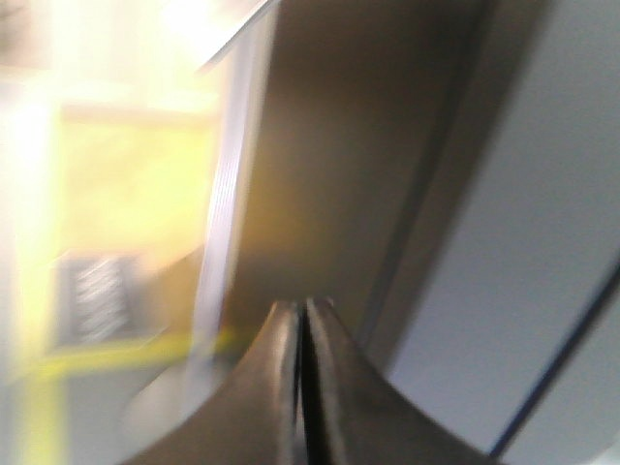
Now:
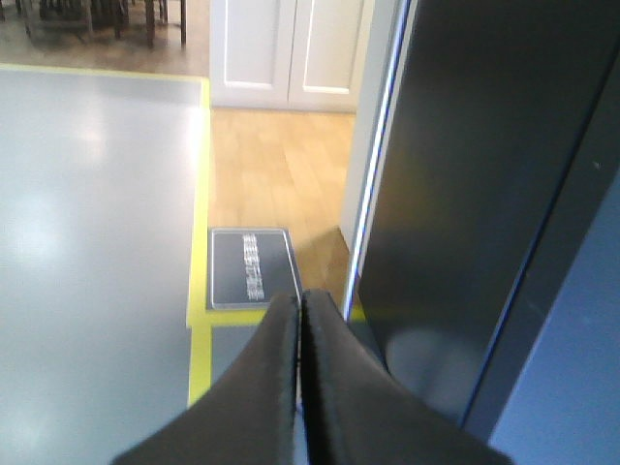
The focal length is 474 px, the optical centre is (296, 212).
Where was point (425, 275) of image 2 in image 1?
hidden
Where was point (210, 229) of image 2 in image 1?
[51, 257]
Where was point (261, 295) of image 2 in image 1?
[107, 334]
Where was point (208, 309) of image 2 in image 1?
[47, 354]
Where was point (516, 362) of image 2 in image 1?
hidden
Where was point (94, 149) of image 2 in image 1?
out of view
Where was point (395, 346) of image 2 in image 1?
hidden
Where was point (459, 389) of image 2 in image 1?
hidden
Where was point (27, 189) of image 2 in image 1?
out of view
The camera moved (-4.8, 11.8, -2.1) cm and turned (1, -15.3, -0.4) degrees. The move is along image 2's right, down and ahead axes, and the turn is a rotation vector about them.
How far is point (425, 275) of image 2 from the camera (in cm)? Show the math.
Match in image 1: hidden, so can't triangulate
Depth ~ 101.0 cm
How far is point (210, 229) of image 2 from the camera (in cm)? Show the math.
Match in image 1: (51, 257)
Lens distortion: small
Corrected for the turn = (51, 257) rotated by (-1, 15.3, 0.4) degrees = (194, 260)
Shift in y = 260 - 229 = 31 px
Pixels from centre = 260 - 212 = 48 px
Depth = (focal length * move down - pixels from centre * move ahead) / shift = (474 * 11.8 - 48 * (-2.1)) / 31 = (5593.2 - (-100.8)) / 31 = 5694 / 31 = 183.7 cm
